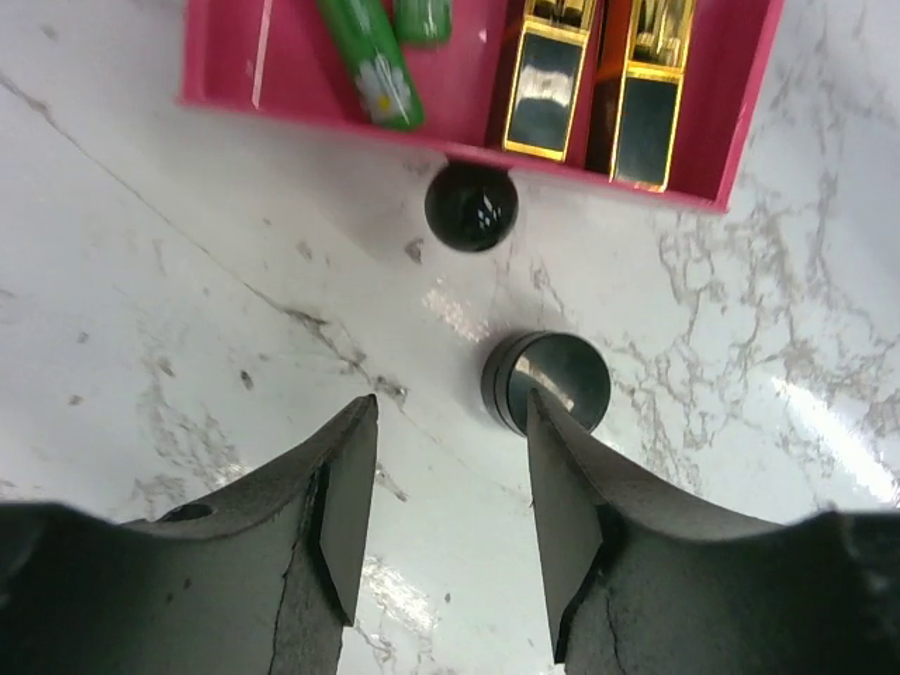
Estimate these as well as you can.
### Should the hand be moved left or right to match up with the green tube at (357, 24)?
Left, no doubt.

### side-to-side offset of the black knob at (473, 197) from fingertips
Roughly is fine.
It's 6 mm right.

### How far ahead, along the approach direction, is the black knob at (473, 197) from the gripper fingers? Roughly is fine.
61 mm more.

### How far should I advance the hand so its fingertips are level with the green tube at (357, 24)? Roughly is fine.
About 91 mm, forward only.

